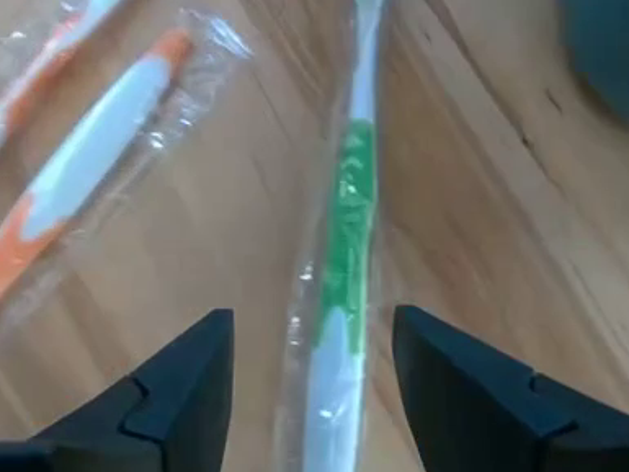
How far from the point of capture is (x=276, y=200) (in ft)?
0.478

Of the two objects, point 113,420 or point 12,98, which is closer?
point 113,420

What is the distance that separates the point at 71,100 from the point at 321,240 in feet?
0.265

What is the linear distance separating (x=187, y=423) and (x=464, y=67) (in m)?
0.125

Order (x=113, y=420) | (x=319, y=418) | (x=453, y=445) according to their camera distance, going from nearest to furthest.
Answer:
(x=113, y=420) < (x=453, y=445) < (x=319, y=418)

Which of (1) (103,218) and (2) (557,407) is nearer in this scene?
(2) (557,407)

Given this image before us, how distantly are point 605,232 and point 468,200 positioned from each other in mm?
38

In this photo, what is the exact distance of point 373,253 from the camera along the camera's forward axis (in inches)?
5.74

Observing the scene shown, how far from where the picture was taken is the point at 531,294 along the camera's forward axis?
147 mm

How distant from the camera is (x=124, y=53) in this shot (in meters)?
0.146

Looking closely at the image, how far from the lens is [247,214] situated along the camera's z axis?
0.475 ft

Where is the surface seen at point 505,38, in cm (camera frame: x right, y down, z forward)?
(5.3, -5.5, 15.2)

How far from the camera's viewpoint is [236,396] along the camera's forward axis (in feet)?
0.463

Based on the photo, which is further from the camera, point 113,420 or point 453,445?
point 453,445

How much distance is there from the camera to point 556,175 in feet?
0.492

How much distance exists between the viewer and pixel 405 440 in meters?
0.143

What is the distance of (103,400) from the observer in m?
0.065

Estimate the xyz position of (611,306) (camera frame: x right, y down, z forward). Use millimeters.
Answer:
(79, 19, 148)

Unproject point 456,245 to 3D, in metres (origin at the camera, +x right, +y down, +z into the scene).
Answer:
(0.038, 0.003, 0.147)

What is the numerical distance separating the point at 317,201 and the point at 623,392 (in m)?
0.095

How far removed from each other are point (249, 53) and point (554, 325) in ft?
0.367

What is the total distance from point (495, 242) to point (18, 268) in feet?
0.422

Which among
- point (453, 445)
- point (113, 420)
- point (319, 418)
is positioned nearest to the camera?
point (113, 420)
